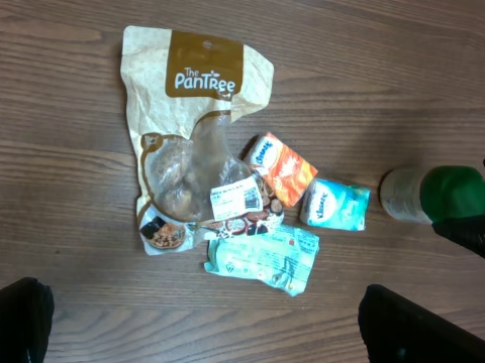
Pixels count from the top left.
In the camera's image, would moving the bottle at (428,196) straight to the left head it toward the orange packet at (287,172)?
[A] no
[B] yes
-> B
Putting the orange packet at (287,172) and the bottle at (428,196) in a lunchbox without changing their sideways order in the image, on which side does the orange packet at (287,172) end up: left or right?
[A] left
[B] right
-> A
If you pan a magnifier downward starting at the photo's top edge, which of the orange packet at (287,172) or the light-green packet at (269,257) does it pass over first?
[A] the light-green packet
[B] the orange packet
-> B
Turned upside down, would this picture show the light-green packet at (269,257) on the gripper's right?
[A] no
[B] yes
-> A
